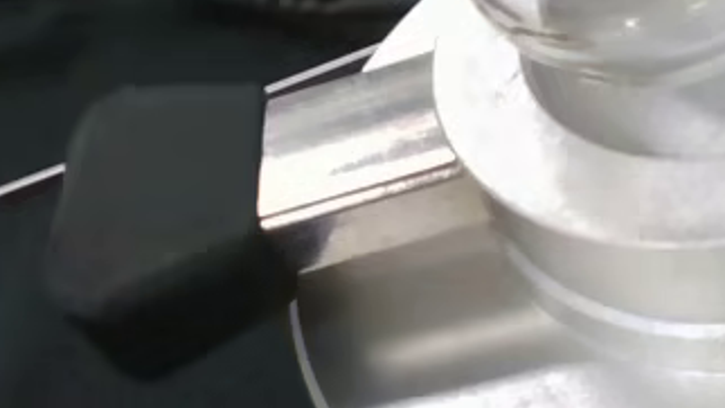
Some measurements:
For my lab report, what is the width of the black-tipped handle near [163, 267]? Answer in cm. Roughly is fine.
3 cm
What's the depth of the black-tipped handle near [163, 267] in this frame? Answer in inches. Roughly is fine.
7 in
